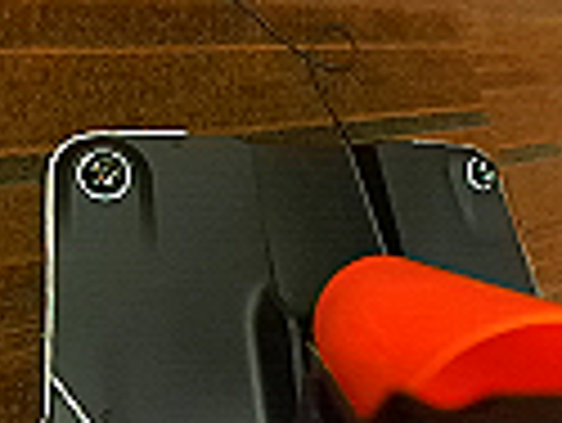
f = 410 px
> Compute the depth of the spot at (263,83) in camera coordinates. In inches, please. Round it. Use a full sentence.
In camera coordinates, the spot at (263,83) has a depth of 26 inches.
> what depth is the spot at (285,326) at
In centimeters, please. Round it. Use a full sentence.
The distance from the camera to the spot at (285,326) is 41 centimeters.
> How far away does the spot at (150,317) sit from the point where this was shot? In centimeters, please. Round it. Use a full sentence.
From the viewpoint of this photo, the spot at (150,317) is 41 centimeters away.
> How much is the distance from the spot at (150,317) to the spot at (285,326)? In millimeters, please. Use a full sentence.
The distance separating the spot at (150,317) and the spot at (285,326) is roughly 137 millimeters.
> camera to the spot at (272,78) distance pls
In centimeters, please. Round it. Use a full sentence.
In camera coordinates, the spot at (272,78) has a depth of 68 centimeters.
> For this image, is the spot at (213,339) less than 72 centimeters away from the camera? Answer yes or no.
Yes.
